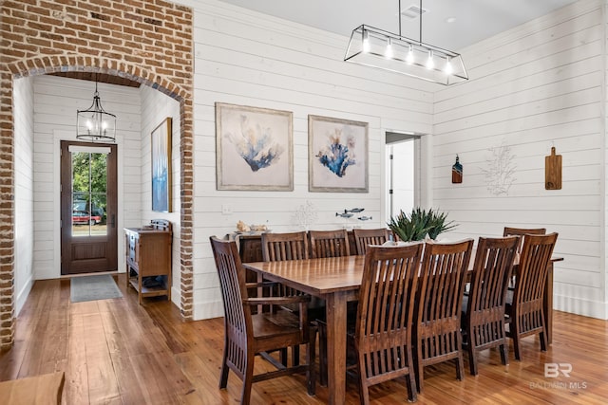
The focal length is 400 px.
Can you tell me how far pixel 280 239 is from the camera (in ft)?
11.4

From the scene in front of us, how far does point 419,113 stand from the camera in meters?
6.18

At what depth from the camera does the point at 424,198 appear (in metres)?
6.37

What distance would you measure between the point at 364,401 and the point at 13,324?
3.24 meters

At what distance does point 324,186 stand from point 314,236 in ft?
5.42

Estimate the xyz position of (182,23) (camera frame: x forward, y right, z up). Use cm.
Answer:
(425, -129, 192)

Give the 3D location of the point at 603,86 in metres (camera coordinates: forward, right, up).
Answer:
(4.24, 3.20, 1.24)

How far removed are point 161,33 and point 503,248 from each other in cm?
380

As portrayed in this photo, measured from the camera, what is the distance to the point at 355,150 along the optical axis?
18.1 feet

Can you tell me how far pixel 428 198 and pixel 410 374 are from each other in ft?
13.5

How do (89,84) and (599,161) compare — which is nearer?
(599,161)

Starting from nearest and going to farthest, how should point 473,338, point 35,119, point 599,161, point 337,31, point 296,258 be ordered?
point 473,338 → point 296,258 → point 599,161 → point 337,31 → point 35,119

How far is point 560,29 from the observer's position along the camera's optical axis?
182 inches

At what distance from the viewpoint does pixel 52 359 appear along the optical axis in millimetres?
3199

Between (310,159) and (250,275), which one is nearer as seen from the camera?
(250,275)

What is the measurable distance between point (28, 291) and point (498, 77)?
7094 mm

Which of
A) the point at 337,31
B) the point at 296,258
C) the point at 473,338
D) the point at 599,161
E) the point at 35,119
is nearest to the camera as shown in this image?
the point at 473,338

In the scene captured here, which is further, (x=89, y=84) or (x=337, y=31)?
(x=89, y=84)

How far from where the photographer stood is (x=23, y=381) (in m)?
1.61

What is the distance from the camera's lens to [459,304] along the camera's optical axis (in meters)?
2.82

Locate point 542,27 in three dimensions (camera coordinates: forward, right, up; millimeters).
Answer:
(4805, 2886, 2123)

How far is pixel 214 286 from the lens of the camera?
4457 mm

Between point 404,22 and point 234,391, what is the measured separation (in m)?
4.48
